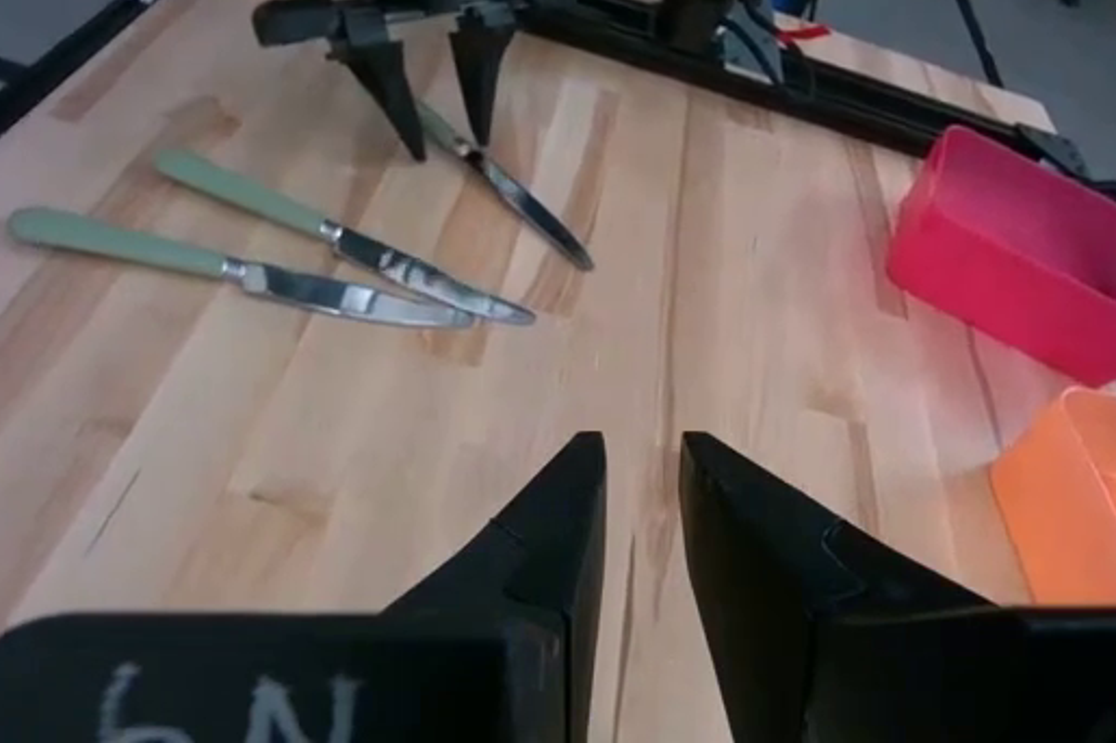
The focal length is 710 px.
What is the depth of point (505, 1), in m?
0.421
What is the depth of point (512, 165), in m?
0.460
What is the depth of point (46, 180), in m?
0.359
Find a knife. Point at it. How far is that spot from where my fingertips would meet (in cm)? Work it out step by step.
Where the fingertips would meet: pixel (658, 473), depth ≈ 10.9 cm
Knife: pixel (42, 226), depth ≈ 33.8 cm
Ahead = object depth − fingertip depth = 33.8 − 10.9 = 22.9 cm
Right of the fingertips ≈ -27.4 cm
Down from the fingertips ≈ -7.9 cm
Straight-line distance = √(ahead² + right² + down²) = √(22.9² + (-27.4)² + (-7.9)²) = 36.6 cm
